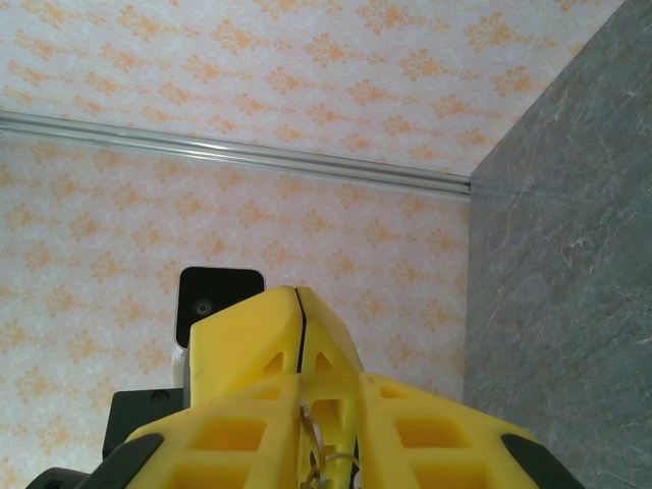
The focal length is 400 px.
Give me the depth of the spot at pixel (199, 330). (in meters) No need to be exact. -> It's about 0.11 meters away.
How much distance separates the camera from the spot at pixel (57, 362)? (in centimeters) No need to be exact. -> I'd estimate 68 centimeters.
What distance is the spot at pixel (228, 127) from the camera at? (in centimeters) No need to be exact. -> Approximately 73 centimeters.
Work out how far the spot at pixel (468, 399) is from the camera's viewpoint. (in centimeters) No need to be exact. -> I'd say 60 centimeters.
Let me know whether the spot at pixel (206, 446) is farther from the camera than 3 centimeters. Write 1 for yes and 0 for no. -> 1
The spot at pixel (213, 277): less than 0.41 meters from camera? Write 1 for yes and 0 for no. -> 1
